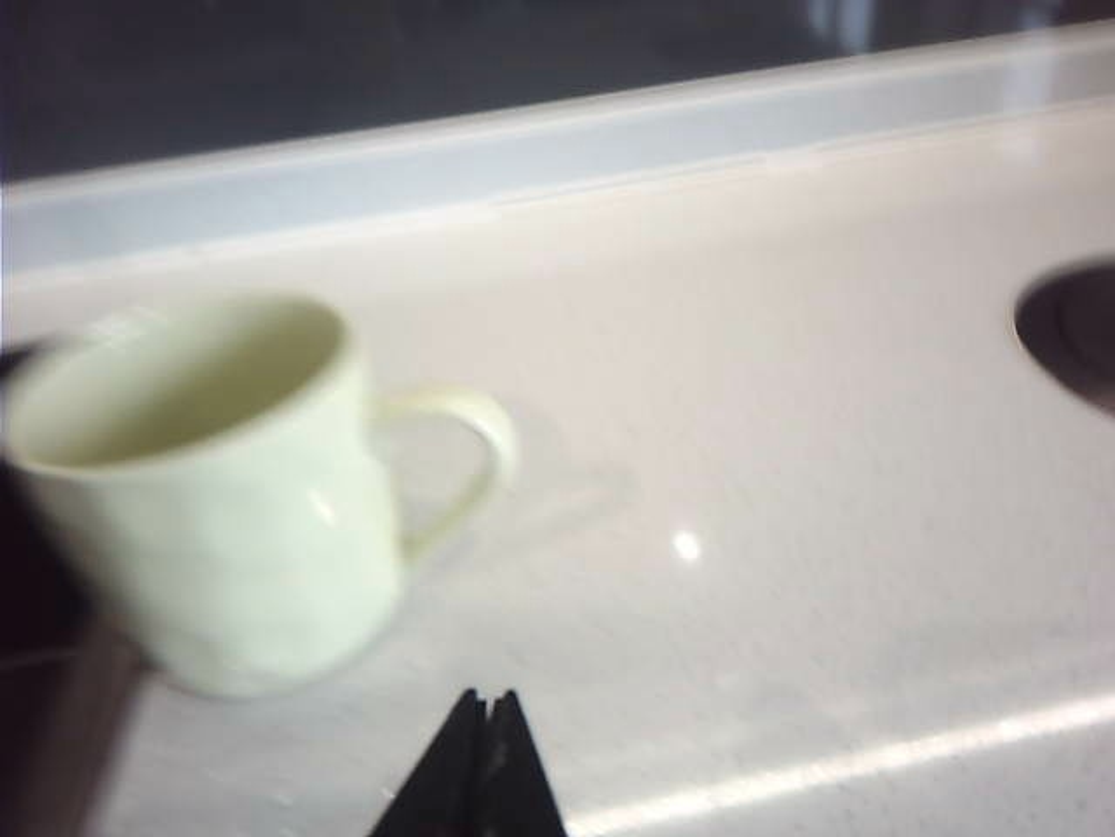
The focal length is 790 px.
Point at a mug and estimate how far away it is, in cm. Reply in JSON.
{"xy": [199, 489], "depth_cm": 18.7}
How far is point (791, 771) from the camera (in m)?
0.193
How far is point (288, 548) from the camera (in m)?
0.207
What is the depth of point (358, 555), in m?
0.224
